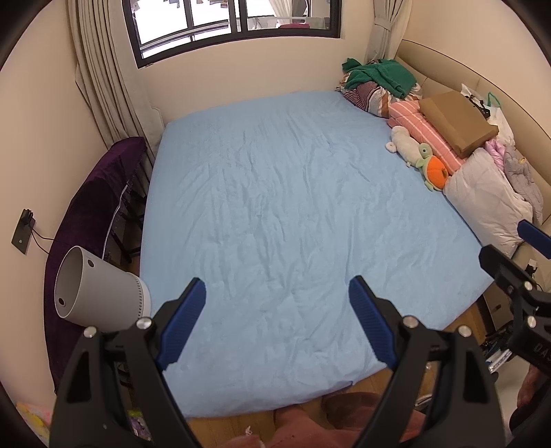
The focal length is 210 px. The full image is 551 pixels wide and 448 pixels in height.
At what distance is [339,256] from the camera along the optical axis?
2.153 ft

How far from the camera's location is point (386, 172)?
0.873m

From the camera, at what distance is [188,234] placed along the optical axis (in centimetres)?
71.9

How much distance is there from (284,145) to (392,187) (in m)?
0.548

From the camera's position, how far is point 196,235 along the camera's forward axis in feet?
2.347

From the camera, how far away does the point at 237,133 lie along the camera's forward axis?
1.077 metres

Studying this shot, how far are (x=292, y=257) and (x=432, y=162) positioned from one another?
82.6cm

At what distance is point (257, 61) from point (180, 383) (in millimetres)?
1766

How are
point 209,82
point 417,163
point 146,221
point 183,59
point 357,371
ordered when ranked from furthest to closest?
point 209,82 → point 183,59 → point 417,163 → point 146,221 → point 357,371

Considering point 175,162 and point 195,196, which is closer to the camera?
point 195,196

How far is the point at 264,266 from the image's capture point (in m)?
0.647

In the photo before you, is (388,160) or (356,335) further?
(388,160)

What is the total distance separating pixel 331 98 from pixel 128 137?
150.9 cm

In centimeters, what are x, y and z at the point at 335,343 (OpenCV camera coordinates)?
(16.1, 32.9, 50.6)

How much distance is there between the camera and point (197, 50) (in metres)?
0.972

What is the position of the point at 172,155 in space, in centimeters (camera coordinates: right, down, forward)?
(-57.5, -37.5, 101.1)

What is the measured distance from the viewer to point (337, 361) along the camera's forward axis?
474 millimetres
